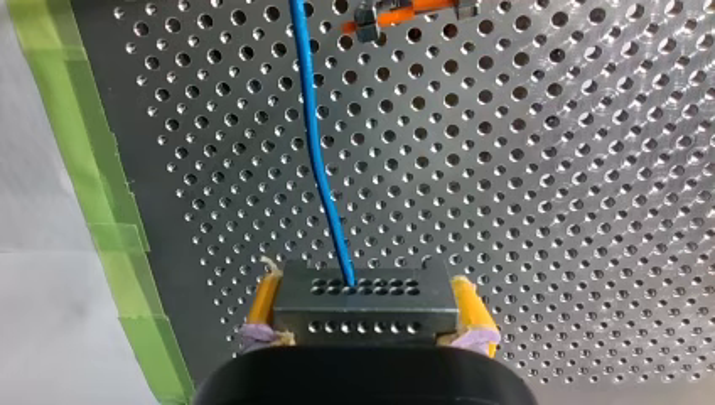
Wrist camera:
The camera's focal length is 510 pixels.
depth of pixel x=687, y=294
approximately 370 millimetres

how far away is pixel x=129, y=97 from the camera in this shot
approximately 325 millimetres

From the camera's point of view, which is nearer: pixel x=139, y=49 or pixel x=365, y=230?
pixel x=139, y=49

